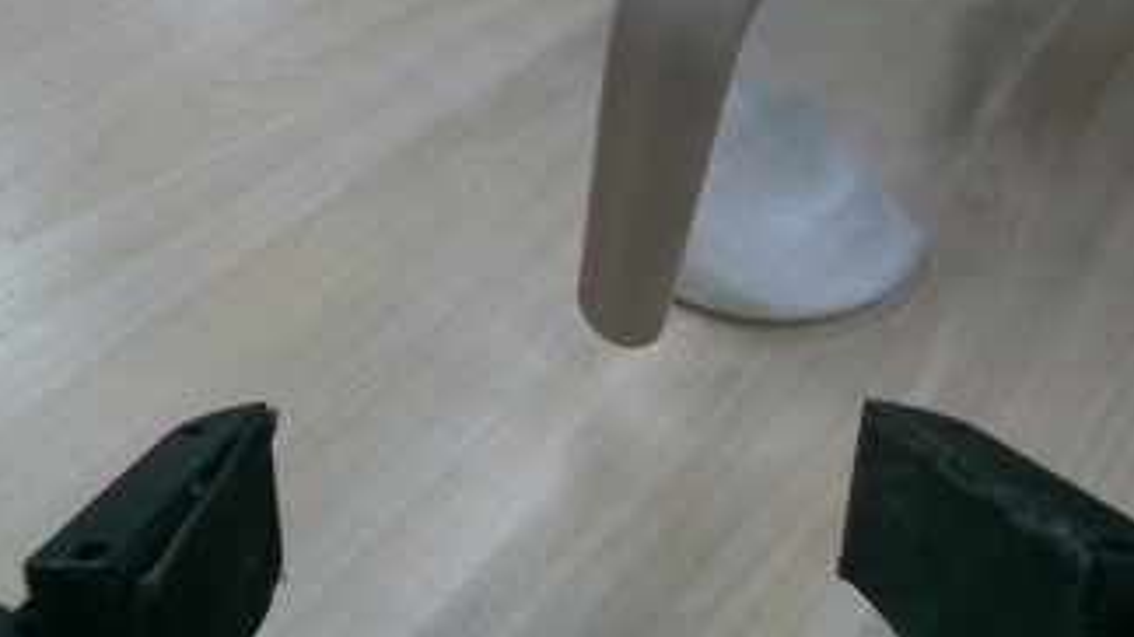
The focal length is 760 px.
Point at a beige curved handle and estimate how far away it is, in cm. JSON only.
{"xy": [680, 12], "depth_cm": 9.7}
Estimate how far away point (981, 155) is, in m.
0.208
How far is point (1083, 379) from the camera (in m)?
0.164
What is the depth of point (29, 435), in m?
0.162
